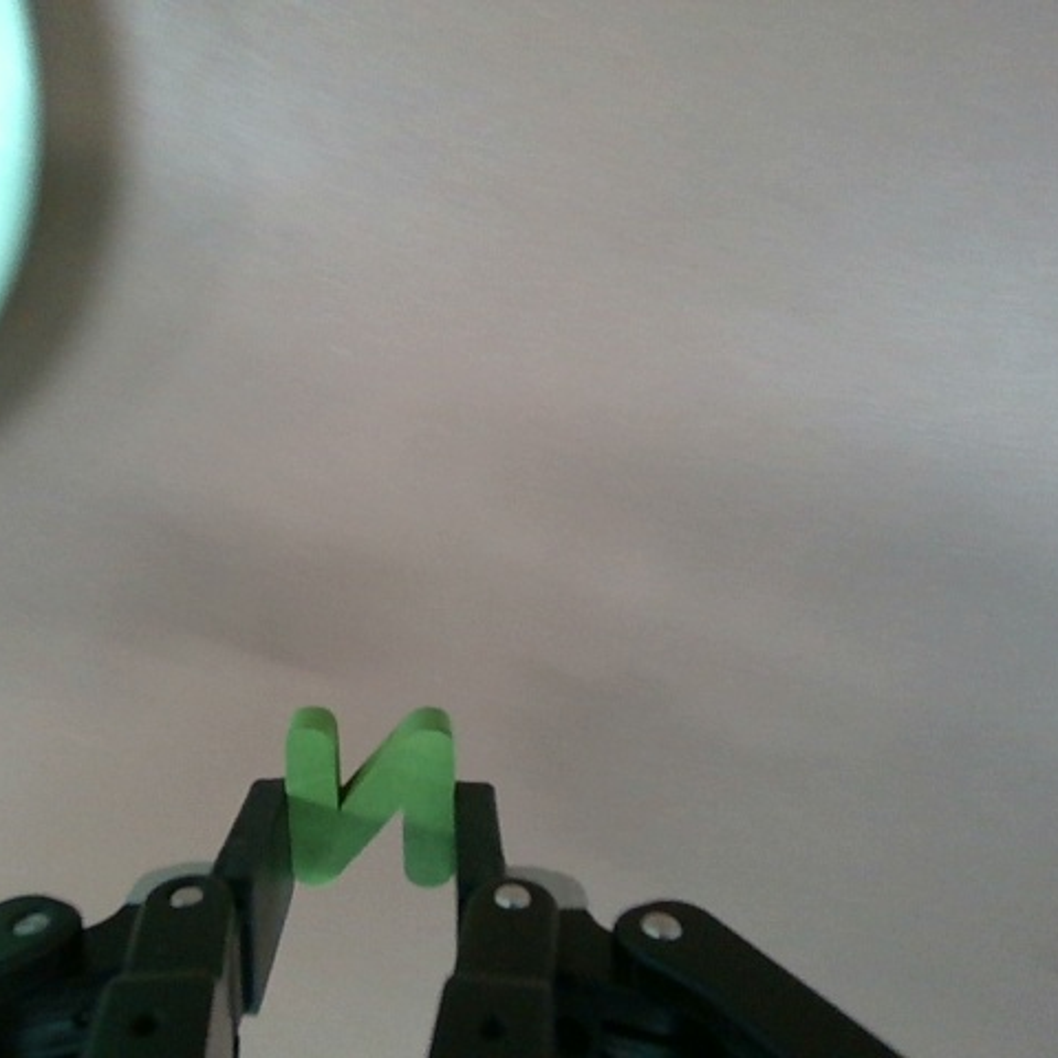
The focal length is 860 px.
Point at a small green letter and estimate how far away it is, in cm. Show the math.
Location: (408, 776)
Edge pixels: (289, 796), (452, 796)
Apparent span = 452 - 289 = 163 px
Real span ≈ 2.9 cm
Depth = focal length · real span / apparent span = 860 · 2.9 / 163 = 15.3 cm
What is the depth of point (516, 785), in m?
0.250
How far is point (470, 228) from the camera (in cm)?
20.9
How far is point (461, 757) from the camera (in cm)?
24.9
